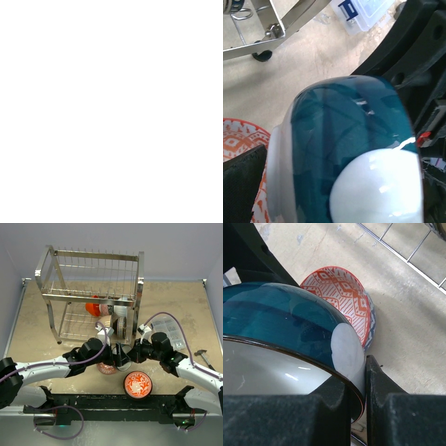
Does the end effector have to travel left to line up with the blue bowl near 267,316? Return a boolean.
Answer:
True
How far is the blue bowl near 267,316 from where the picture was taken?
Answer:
~8.3 cm.
